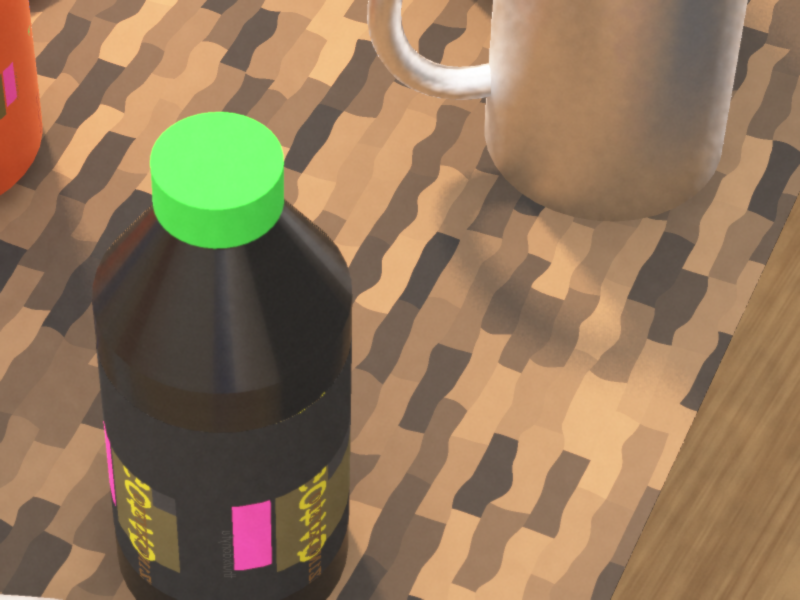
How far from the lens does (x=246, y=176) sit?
23.32 inches

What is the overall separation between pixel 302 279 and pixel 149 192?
18.8 cm

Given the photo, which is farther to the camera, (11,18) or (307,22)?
(307,22)

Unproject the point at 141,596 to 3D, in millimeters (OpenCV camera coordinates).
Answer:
(-68, 77, 693)

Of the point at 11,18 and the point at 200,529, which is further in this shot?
the point at 11,18

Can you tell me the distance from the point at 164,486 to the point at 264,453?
2.9 cm

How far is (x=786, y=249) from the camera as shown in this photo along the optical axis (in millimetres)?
1743

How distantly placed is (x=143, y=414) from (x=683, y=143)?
216 millimetres

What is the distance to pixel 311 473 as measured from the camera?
0.649 meters

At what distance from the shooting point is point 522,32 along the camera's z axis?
749mm

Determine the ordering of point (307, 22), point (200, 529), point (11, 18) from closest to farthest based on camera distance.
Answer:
point (200, 529), point (11, 18), point (307, 22)

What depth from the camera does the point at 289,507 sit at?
65.2cm

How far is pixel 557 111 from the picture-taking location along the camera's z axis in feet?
2.491

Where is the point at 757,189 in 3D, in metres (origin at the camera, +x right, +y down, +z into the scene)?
(0.108, -0.033, 0.798)

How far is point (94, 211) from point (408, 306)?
0.326 feet

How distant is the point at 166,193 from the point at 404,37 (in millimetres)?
201

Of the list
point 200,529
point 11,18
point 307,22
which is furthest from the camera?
point 307,22

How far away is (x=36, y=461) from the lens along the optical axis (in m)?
0.726

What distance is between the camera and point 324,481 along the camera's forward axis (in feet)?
2.156

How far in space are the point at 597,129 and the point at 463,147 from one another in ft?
0.197

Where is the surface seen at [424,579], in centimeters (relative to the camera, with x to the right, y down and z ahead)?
(0.7, 7.4, 70.4)

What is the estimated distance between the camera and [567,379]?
0.749 metres

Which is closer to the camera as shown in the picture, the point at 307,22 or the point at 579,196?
the point at 579,196
